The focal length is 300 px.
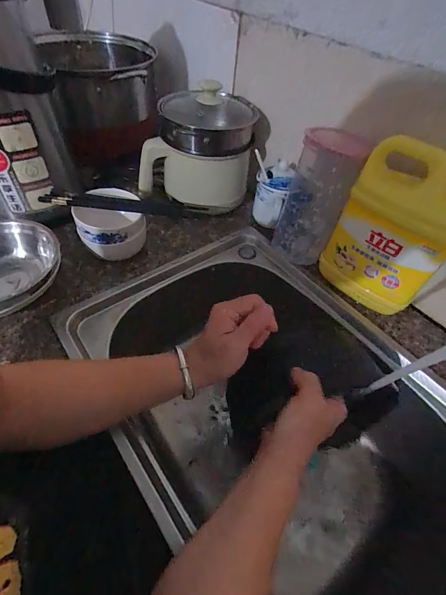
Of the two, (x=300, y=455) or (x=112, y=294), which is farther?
(x=112, y=294)

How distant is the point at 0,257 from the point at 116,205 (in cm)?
19.3

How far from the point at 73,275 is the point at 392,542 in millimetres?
606

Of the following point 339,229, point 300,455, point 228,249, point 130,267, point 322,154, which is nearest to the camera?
point 300,455

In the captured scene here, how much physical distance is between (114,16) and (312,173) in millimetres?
874

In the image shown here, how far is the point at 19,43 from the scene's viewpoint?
0.385 metres

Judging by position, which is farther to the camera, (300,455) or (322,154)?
(322,154)

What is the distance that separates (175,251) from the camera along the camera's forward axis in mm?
527

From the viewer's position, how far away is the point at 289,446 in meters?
0.279

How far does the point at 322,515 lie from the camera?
0.451 m

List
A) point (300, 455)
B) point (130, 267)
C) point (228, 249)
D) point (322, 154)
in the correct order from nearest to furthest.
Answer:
1. point (300, 455)
2. point (322, 154)
3. point (130, 267)
4. point (228, 249)

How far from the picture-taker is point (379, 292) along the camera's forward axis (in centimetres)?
43.1

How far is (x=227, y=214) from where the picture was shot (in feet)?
1.986

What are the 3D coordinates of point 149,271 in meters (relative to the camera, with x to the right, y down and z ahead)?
(-0.119, -0.042, 0.479)

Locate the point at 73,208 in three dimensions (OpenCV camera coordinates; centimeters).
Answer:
(-22.2, -13.2, 44.0)

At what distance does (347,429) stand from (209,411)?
229mm

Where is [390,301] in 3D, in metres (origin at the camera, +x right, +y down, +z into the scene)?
(0.244, 0.005, 0.433)

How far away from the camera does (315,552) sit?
1.374 ft

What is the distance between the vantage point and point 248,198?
2.086ft

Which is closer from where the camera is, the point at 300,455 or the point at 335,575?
the point at 300,455

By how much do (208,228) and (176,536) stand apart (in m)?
0.468

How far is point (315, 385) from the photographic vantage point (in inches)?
11.52

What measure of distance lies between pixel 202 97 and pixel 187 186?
0.146 metres
